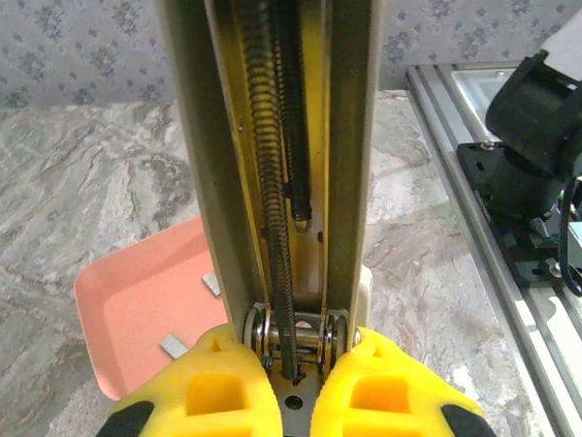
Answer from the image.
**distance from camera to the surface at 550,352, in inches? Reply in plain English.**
In this image, the depth of the surface at 550,352 is roughly 12.6 inches.

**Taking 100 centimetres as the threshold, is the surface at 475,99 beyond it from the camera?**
No.

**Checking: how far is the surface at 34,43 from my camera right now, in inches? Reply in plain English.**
Looking through the camera, the surface at 34,43 is about 23.9 inches away.

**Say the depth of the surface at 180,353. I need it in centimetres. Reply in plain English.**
Measured from the camera, the surface at 180,353 is 32.5 centimetres away.

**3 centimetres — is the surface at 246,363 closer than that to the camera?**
No.

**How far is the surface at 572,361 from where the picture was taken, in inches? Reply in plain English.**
The camera sees the surface at 572,361 at a depth of 12.4 inches.

